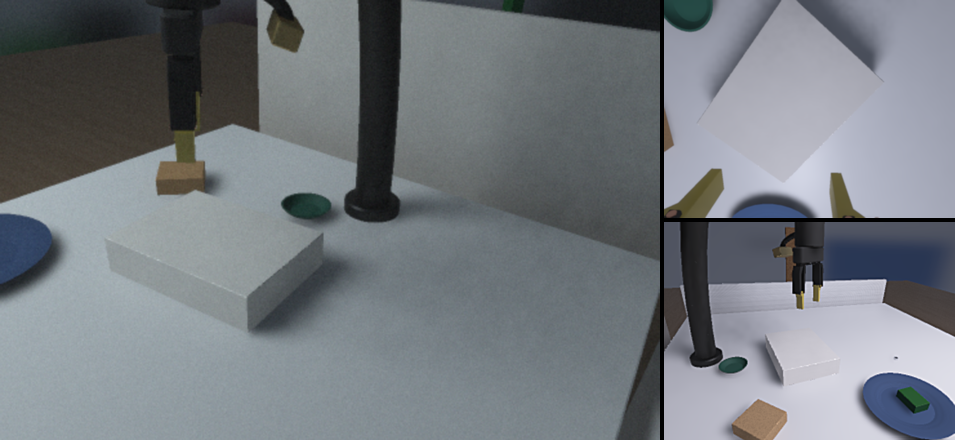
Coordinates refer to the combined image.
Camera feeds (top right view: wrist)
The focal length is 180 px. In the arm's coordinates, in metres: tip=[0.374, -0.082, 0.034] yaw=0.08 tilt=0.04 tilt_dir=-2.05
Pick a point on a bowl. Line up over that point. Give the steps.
Bowl: at (688, 13)
Spot straight below the gripper: (794, 119)
Error right in the picture ≈ -0.160 m
Error up in the picture ≈ 0.139 m
Picture right, in the arm's axes = (cos(yaw), sin(yaw)) = (cos(0.08), sin(0.08)) = (0.997, 0.080)
Picture up, in the arm's axes = (-sin(yaw), cos(yaw)) = (-0.080, 0.997)
Move = error right * picture right + error up * picture up = -0.160 * (0.997, 0.080) + 0.139 * (-0.080, 0.997) = (-0.171, 0.126) m
Target = tip + move = (0.374, -0.082) + (-0.171, 0.126) = (0.203, 0.044) m
Length of the move = sqrt((-0.171)^2 + 0.126^2) = 0.212 m
Lined up before the move (within 0.02 m)? 0.212 >= 0.02, so no
